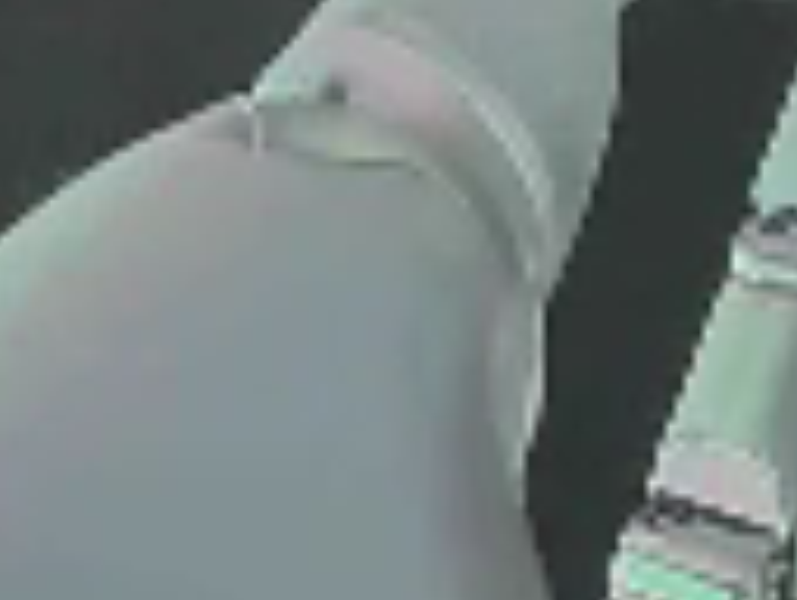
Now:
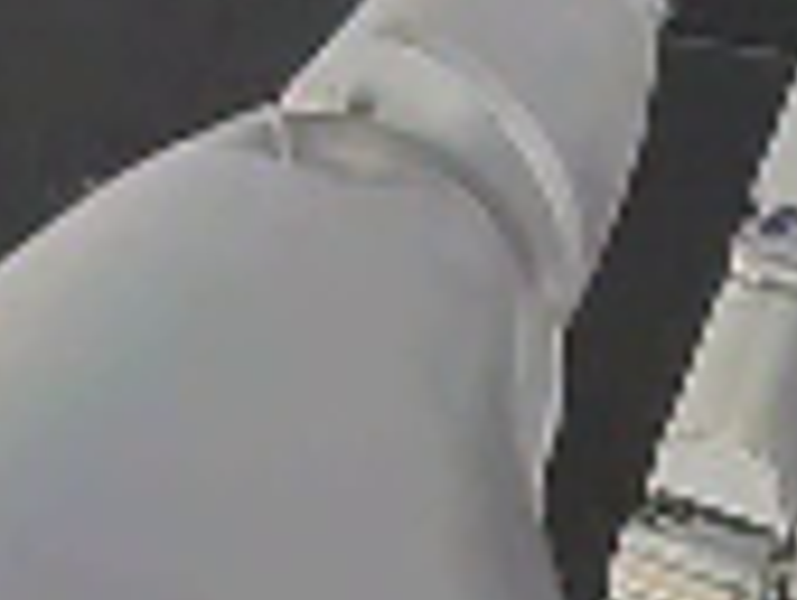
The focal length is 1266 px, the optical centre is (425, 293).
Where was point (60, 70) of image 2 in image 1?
[75, 17]
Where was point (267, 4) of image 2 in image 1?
out of view
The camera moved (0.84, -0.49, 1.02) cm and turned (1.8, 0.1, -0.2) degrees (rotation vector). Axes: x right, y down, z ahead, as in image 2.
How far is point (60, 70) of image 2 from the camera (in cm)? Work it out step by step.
Same point in image 1: (75, 17)
Lens distortion: too large to triangulate
Depth by eye ~ 103.1 cm
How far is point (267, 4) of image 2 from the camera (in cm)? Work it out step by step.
Same point in image 1: out of view, so can't triangulate
Depth by eye ~ 95.0 cm
